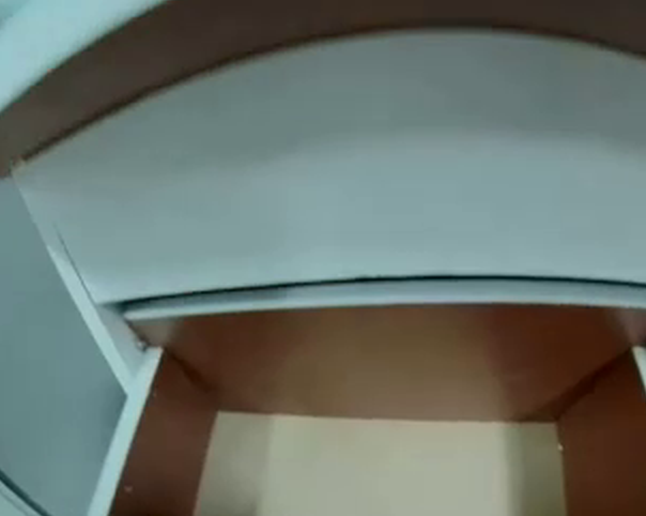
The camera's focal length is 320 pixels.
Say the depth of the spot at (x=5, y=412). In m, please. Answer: Roughly 0.321 m from the viewpoint.
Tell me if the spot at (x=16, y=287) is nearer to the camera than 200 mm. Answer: no
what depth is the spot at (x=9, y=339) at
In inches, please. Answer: 14.8 in or so.
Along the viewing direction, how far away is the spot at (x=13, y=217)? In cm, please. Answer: Maybe 44.4 cm.
